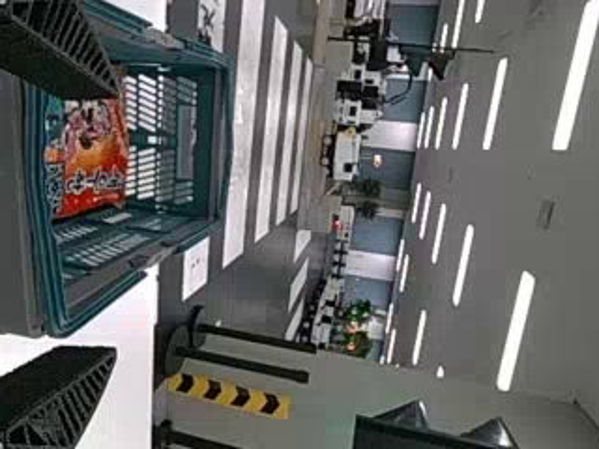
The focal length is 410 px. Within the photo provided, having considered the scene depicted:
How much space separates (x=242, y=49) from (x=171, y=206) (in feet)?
9.48

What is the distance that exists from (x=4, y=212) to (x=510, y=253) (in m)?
5.06

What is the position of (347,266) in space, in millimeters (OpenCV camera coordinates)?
(1568, 1414, 13760)

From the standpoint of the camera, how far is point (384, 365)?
10.381 ft

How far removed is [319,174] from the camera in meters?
7.53

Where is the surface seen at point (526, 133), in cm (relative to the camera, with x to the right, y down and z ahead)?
(250.0, -100.5, 461.9)

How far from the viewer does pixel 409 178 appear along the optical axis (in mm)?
13098

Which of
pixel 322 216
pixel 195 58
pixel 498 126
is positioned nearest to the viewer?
pixel 195 58

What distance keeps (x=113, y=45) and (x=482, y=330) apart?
549.3cm

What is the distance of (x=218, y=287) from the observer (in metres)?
3.34

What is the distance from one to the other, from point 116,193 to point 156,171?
5.9 centimetres

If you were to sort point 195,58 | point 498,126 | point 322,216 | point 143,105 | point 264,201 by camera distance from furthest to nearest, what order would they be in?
point 322,216, point 498,126, point 264,201, point 143,105, point 195,58

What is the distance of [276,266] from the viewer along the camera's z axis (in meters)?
5.57

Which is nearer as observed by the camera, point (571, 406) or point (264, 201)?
point (571, 406)

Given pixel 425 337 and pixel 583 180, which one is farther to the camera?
pixel 425 337

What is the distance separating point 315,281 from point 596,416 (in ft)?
28.75

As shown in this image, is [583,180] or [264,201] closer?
[583,180]

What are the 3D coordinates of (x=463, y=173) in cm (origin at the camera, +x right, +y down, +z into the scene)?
(288.5, -91.4, 737.1)

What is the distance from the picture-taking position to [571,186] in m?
3.46

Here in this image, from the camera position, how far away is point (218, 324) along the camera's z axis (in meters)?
3.48

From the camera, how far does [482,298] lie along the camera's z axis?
5274mm

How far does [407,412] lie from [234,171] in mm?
2183

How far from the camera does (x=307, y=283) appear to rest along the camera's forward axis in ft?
31.86
